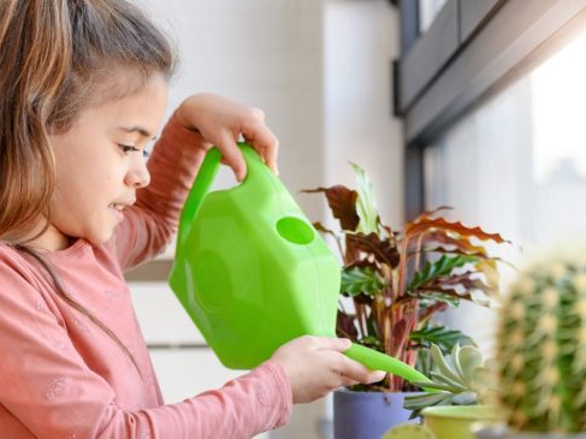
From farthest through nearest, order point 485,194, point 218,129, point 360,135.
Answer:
point 360,135 > point 485,194 > point 218,129

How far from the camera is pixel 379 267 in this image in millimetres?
1195

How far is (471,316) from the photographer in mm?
1653

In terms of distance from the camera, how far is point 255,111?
1.16 metres

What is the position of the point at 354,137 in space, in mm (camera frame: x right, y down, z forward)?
(124, -165, 2061)

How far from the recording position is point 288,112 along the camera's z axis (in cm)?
222

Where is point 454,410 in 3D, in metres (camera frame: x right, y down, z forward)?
(0.10, 0.12, 0.65)

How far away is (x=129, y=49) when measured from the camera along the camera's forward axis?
3.43ft

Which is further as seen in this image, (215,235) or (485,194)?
(485,194)

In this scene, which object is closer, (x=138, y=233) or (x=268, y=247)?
(x=268, y=247)

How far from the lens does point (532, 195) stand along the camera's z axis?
52.4 inches

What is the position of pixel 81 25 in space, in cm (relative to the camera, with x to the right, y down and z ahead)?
(-21, -19, 103)

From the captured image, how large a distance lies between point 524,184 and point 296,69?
37.2 inches

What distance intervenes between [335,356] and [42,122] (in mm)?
355

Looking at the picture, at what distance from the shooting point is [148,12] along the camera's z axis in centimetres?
119

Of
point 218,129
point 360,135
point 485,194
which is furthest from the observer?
point 360,135

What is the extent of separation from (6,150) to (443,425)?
56 centimetres

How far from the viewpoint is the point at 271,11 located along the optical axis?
7.32 feet

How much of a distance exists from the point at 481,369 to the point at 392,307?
52 centimetres

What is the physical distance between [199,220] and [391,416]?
29cm

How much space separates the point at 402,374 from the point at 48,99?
0.42 m

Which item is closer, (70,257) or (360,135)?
(70,257)

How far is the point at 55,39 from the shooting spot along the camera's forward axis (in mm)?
1000
